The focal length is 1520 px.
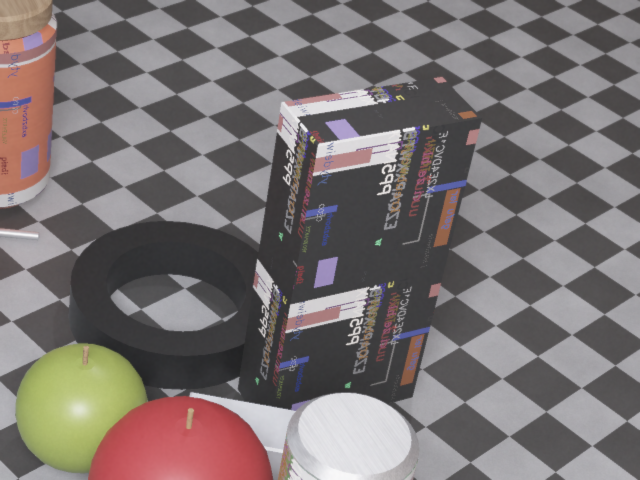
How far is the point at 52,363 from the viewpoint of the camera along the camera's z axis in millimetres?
716

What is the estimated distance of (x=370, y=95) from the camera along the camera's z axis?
27.81 inches

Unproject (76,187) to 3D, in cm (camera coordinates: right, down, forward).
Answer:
(-14.8, -3.2, 92.1)

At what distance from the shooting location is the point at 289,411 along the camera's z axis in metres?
0.75

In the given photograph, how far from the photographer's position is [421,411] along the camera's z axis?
0.81 metres

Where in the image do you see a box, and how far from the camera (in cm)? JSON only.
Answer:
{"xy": [355, 241], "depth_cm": 71.7}

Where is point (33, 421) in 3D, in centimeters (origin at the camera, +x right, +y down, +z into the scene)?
(-13.4, 8.5, 70.8)

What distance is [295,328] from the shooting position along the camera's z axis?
28.94 inches

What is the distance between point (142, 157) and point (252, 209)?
0.270 ft

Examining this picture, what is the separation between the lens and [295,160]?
27.16 inches

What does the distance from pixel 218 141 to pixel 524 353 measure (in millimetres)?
254

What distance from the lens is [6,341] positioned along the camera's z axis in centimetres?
80.5

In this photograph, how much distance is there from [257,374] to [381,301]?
0.08 metres

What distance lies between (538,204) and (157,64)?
0.917 feet

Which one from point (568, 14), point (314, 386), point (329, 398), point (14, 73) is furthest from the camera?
point (568, 14)

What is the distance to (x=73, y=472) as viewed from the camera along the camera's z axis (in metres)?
0.72

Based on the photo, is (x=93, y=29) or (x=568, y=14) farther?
(x=568, y=14)

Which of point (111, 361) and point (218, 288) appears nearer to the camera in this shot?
point (111, 361)
